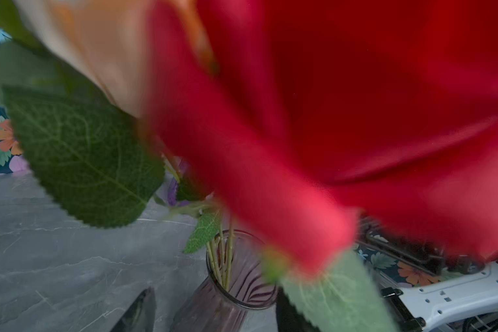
<question>Is 13 centimeters more than the distance from the fingertips to the dark ribbed vase? True or false?</question>
<answer>False.</answer>
